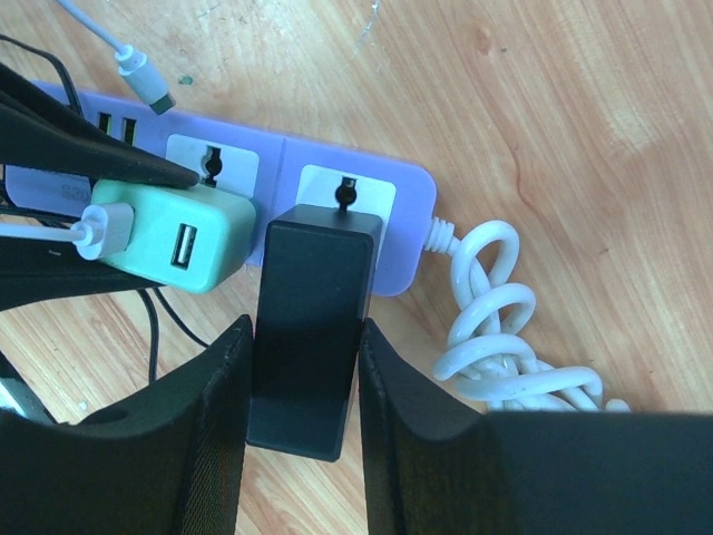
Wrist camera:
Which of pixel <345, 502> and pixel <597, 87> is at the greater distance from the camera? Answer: pixel <345, 502>
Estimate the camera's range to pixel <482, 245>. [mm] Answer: about 188 millimeters
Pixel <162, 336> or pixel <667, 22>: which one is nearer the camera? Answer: pixel <667, 22>
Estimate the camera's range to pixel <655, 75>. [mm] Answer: about 184 millimeters
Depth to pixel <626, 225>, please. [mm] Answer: about 200 millimeters
